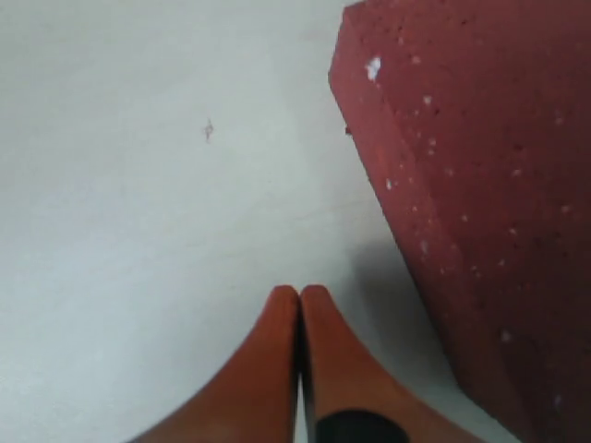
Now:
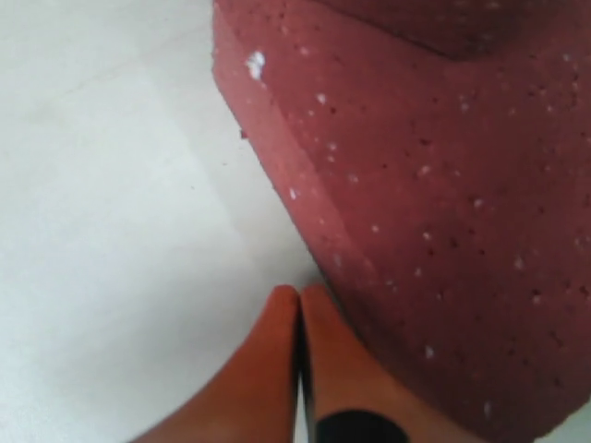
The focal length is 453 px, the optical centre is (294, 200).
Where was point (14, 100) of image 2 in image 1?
[295, 15]
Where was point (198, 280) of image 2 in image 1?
hidden
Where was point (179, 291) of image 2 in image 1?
hidden
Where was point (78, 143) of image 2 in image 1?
hidden
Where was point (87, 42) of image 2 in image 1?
out of view
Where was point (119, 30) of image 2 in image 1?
out of view
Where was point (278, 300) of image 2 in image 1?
on the gripper
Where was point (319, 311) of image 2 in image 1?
on the gripper
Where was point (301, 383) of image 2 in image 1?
on the gripper
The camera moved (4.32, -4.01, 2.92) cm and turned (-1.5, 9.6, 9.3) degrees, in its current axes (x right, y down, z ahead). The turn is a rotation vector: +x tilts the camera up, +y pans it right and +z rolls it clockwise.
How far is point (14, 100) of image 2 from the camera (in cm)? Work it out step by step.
Same point in image 1: (295, 15)
Lens distortion: small
With the camera's turn undone = (295, 15) rotated by (1.5, -9.6, -9.3) degrees = (186, 6)
Parallax in x = 186 - 14 = 172 px
Pixels from centre = 186 - 294 = -108 px
Depth = (focal length · move right - pixels from centre · move ahead) / parallax = (453 · 4.32 - (-108) · 2.92) / 172 = (1956.96 - (-315.36)) / 172 = 2272.32 / 172 = 13.2 cm
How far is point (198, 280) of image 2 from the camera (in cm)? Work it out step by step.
Same point in image 1: hidden, so can't triangulate
Depth ≈ 13.6 cm
